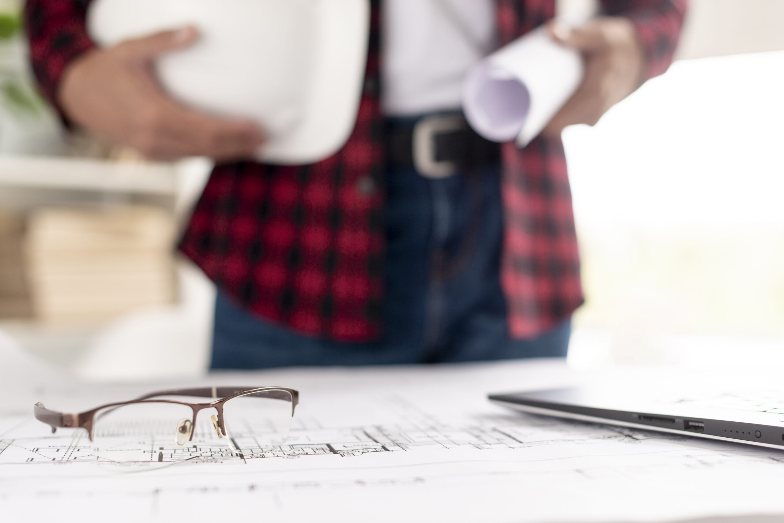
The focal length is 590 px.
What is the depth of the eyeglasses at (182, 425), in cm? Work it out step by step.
Opposite edges: (36, 418), (297, 397)
Real size ≈ 14.1 cm
Size in pixels = sqrt((297 - 36)^2 + (418 - 397)^2) = 262 px
Distance from the camera = focal length * real size / size in pixels = 590 * 14.1 / 262 = 31.8 cm
